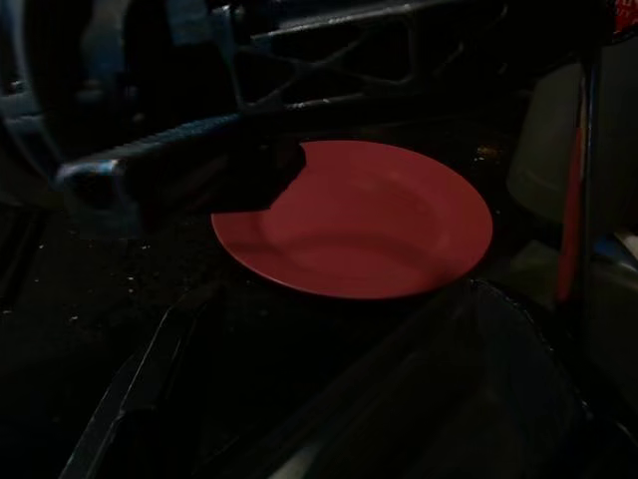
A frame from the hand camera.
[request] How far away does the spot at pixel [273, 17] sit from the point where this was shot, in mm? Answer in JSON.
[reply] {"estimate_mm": 71}
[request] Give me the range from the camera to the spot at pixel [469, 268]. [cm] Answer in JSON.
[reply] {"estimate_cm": 26.9}
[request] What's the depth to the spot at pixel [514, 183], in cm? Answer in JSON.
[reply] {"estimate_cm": 37.4}
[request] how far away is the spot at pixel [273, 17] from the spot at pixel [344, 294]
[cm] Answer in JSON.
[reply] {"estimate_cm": 18.9}
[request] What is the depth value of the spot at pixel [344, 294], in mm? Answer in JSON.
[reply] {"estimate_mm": 243}
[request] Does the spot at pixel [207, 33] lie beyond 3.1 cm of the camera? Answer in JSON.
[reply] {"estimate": true}
